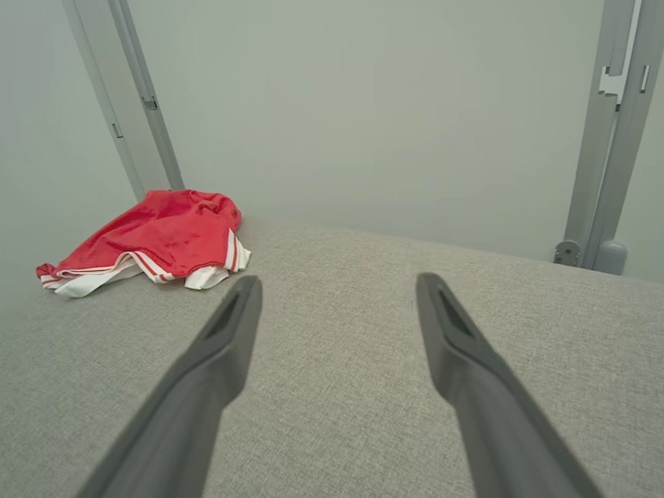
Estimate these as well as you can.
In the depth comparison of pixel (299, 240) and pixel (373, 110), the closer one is pixel (299, 240).
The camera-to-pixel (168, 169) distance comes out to 38.3 in.
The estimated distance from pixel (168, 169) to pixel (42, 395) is 30.4 in.
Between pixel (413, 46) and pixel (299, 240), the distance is 13.0 in.
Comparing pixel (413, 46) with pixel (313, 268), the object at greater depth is pixel (413, 46).
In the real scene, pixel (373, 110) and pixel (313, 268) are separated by 13.7 in, point to point.
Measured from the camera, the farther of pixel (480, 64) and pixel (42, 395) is pixel (480, 64).
